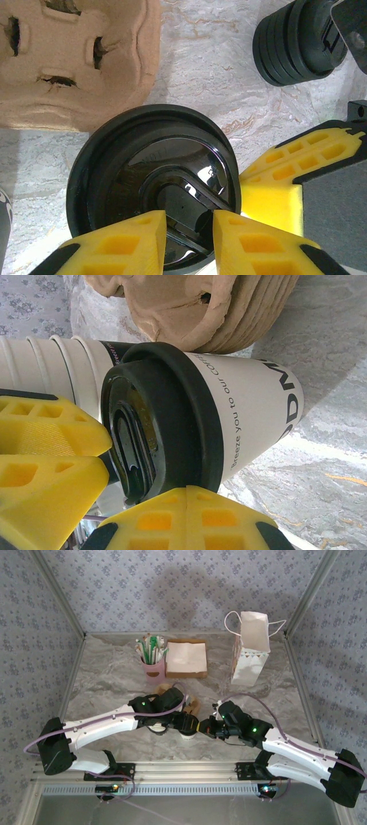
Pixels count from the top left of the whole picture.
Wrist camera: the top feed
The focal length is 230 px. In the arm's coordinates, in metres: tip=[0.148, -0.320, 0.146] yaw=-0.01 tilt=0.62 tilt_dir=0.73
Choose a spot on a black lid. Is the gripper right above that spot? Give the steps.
Black lid: pixel (152, 172)
Where the gripper would land: (180, 215)
Offset right in the picture ≈ -0.012 m
Offset up in the picture ≈ 0.021 m
Picture right, in the arm's axes = (cos(yaw), sin(yaw)) = (cos(-0.01), sin(-0.01)) = (1.000, -0.010)
Picture up, in the arm's axes = (-sin(yaw), cos(yaw)) = (0.010, 1.000)
Move = offset right × picture right + offset up × picture up = -0.012 × (1.000, -0.010) + 0.021 × (0.010, 1.000) = (-0.012, 0.021) m
Goal = tip + move = (0.148, -0.320) + (-0.012, 0.021) = (0.136, -0.299) m
Length of the move = √((-0.012)² + 0.021²) = 0.024 m
Lined up (within 0.02 m)? 0.024 ≥ 0.02, so no
